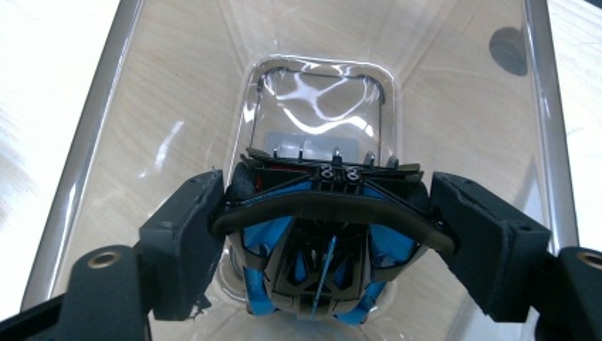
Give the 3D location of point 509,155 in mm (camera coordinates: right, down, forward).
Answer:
(164, -12, 240)

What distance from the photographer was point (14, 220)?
0.734ft

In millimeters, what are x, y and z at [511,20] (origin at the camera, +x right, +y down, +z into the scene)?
(191, -136, 276)

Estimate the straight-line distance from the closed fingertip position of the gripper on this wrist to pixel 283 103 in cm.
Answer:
15.4

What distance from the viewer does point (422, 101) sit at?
0.826 feet

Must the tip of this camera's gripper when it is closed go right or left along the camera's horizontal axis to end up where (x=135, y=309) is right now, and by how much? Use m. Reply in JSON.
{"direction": "left", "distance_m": 0.036}

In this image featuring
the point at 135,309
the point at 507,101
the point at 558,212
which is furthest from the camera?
the point at 507,101

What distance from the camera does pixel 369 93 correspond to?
253mm

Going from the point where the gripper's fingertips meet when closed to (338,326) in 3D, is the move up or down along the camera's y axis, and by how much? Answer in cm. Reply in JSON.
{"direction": "down", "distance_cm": 9.6}

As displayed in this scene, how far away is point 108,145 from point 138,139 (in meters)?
0.023

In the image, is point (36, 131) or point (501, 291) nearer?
point (501, 291)

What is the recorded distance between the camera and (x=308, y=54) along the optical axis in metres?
0.262

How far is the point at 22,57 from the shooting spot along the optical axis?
26.1cm

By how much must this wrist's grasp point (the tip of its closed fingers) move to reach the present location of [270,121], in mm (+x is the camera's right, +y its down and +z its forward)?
(-32, -48, 134)

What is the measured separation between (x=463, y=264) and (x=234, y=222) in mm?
61

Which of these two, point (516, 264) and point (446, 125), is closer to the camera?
point (516, 264)

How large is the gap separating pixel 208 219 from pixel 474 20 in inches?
11.97

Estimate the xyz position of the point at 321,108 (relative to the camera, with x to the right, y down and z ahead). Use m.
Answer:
(0.018, -0.051, 0.249)

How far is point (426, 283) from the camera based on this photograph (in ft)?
0.703

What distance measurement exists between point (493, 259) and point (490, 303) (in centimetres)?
1.0

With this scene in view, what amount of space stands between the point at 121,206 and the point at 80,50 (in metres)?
0.146

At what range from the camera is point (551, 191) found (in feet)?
0.757

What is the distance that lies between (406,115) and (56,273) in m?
0.283

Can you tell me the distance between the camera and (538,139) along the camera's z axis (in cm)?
24.3

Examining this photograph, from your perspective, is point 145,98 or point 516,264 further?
point 145,98

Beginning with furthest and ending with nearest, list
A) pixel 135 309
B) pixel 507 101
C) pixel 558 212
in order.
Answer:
pixel 507 101 → pixel 558 212 → pixel 135 309

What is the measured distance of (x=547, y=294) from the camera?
0.063 m
